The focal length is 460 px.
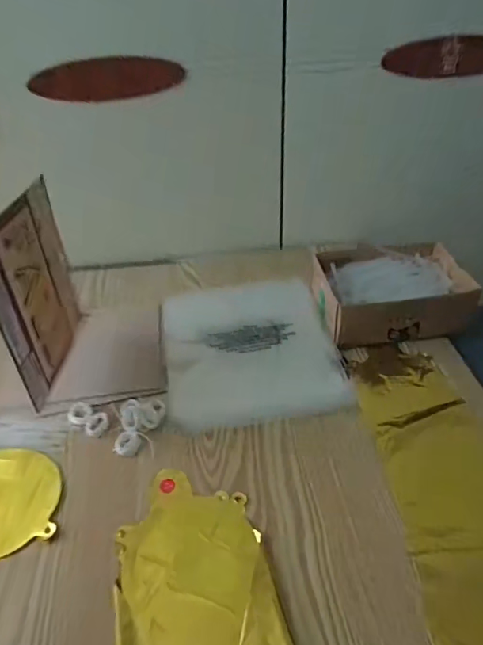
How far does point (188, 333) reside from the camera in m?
0.609

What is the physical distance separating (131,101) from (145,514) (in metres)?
0.526

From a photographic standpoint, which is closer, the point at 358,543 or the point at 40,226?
the point at 358,543

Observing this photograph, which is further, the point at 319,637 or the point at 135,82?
the point at 135,82

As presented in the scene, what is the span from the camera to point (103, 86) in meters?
0.619

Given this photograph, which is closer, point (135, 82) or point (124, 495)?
point (124, 495)

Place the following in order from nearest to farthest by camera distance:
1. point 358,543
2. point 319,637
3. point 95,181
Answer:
point 319,637 → point 358,543 → point 95,181

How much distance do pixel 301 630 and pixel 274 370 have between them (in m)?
0.272

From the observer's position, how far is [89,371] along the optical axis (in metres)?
0.645

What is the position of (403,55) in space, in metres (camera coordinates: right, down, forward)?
(0.222, -0.367, 0.638)

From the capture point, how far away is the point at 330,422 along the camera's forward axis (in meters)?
0.511

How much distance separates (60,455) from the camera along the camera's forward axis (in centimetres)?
49.3

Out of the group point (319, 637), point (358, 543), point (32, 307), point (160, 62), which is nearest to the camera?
point (319, 637)

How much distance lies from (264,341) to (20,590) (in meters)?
0.362

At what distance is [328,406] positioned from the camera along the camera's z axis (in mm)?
526

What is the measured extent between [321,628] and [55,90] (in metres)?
0.671

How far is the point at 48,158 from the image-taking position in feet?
2.119

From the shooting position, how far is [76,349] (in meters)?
0.644

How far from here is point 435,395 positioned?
0.528 m

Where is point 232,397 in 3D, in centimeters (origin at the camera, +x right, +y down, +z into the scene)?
(-1.1, 8.7, 54.1)

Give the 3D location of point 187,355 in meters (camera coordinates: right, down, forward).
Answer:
(-0.068, 0.041, 0.583)

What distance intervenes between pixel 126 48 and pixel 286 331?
0.469m

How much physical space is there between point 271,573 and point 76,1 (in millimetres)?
711
